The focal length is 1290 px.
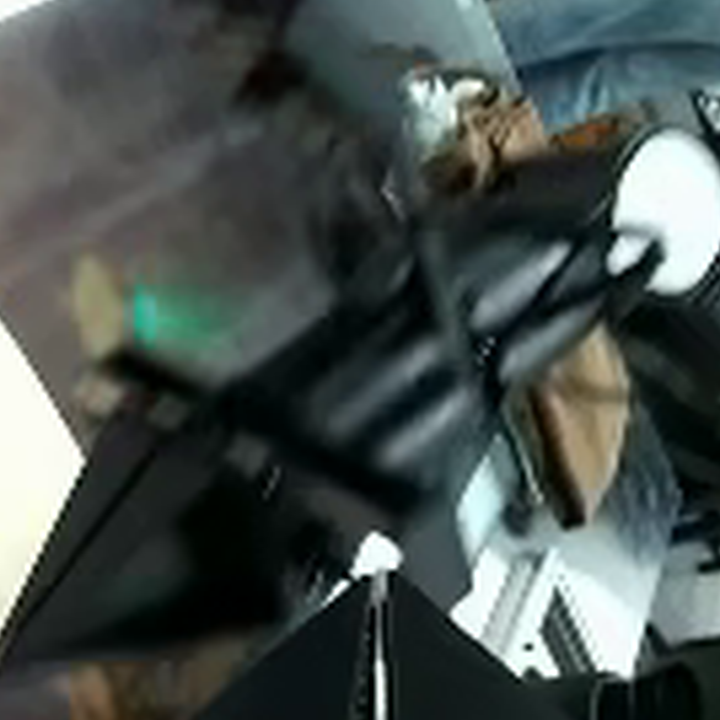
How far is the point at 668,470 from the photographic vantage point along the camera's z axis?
1282mm

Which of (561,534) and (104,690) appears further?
(561,534)

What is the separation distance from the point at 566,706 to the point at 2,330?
0.436 meters

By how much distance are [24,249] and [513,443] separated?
48.9 centimetres

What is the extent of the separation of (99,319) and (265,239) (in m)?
0.161

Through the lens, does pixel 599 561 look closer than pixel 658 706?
No

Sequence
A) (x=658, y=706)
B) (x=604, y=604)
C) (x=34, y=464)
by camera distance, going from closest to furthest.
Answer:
(x=34, y=464), (x=658, y=706), (x=604, y=604)

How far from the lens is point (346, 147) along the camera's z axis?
853 millimetres

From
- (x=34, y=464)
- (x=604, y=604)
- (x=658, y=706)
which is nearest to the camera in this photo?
(x=34, y=464)

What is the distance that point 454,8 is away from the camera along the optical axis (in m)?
1.062

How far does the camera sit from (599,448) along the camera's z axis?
40.03 inches

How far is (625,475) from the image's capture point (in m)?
1.174

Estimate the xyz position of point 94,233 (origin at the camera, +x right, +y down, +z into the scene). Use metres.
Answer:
(-0.127, -0.060, 0.623)

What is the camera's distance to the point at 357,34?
0.904 meters

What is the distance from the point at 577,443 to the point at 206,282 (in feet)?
1.305

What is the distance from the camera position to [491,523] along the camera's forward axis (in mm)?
921

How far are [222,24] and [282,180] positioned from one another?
0.095 metres

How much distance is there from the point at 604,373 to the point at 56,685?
23.78 inches

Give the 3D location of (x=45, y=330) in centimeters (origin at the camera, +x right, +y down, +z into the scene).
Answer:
(-14.0, -1.3, 57.9)

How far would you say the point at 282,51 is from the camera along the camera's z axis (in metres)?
0.812

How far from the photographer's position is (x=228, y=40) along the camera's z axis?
762 mm

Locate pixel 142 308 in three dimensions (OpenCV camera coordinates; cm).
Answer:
(-10.8, -2.5, 64.2)
